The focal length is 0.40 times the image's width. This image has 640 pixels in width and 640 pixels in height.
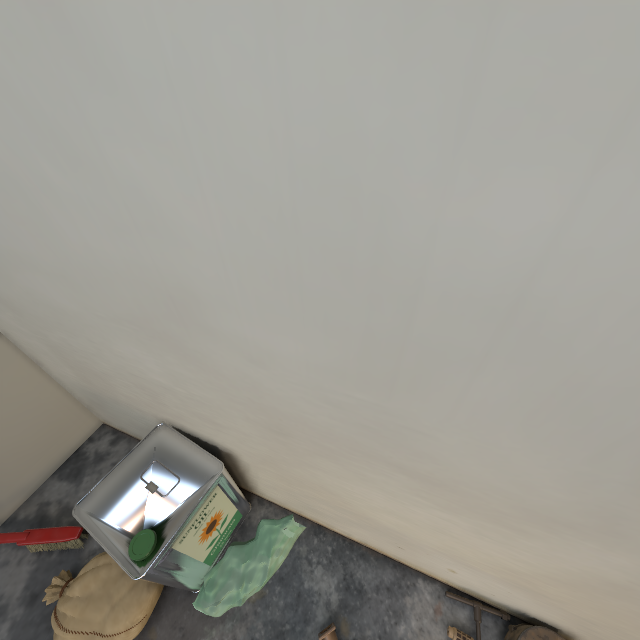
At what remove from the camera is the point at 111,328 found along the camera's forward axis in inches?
17.81

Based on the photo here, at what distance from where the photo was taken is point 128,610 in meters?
0.656

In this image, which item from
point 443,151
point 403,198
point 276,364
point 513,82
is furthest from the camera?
point 276,364

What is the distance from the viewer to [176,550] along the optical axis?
57.5 centimetres

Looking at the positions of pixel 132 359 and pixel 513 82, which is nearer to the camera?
pixel 513 82

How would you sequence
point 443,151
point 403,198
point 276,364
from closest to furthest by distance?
point 443,151, point 403,198, point 276,364

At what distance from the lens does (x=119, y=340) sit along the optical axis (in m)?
0.473

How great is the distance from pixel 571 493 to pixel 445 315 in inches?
10.28

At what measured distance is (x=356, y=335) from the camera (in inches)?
10.00

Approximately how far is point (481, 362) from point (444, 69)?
190 mm

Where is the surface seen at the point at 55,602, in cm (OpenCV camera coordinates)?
(-68.6, 73.2, 72.1)

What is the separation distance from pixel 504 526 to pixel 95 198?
63.8 cm

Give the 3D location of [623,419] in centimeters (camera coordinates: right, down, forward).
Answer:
(22.6, 7.4, 20.7)

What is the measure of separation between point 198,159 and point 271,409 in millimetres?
341

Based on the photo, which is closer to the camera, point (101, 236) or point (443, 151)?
point (443, 151)

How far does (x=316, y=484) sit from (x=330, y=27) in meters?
0.668

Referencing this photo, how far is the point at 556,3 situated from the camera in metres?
0.103

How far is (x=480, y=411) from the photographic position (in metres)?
0.259

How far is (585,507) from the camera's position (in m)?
0.295

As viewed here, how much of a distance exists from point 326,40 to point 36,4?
0.190 m

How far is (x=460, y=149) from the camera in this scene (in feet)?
0.460

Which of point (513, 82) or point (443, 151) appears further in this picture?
point (443, 151)

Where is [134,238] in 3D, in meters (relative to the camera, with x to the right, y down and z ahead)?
(-0.188, -0.082, 0.281)
